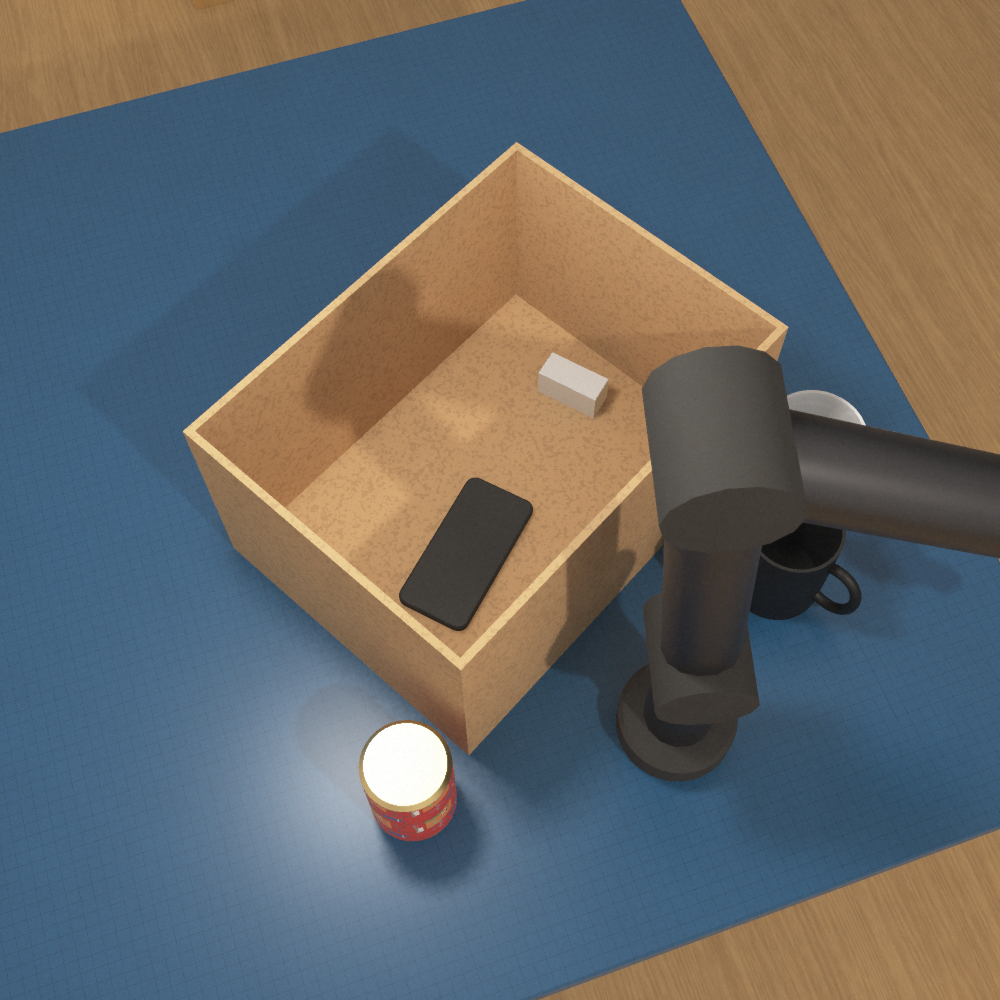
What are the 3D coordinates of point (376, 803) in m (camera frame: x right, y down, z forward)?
(-0.096, 0.236, 1.025)

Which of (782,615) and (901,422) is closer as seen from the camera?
(782,615)

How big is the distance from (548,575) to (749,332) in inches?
11.70

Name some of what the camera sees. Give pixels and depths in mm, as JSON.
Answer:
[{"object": "phone", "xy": [466, 554], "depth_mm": 1224}]

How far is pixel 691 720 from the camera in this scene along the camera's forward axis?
3.303 feet

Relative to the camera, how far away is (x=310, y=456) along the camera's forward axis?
123.1cm

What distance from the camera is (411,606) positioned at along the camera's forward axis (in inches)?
47.32

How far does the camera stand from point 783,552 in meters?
1.23

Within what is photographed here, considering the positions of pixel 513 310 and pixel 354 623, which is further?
pixel 513 310

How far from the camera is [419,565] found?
4.000ft

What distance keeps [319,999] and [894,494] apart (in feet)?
2.10

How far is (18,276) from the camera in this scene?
138.5 cm

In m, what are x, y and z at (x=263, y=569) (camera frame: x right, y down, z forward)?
(-0.218, 0.064, 1.212)

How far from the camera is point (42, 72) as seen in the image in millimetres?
2488

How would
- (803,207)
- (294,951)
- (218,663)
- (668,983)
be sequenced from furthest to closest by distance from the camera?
1. (803,207)
2. (668,983)
3. (218,663)
4. (294,951)

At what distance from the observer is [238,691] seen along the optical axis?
117.6 cm

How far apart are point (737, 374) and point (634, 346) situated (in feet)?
1.92

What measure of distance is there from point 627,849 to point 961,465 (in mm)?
513
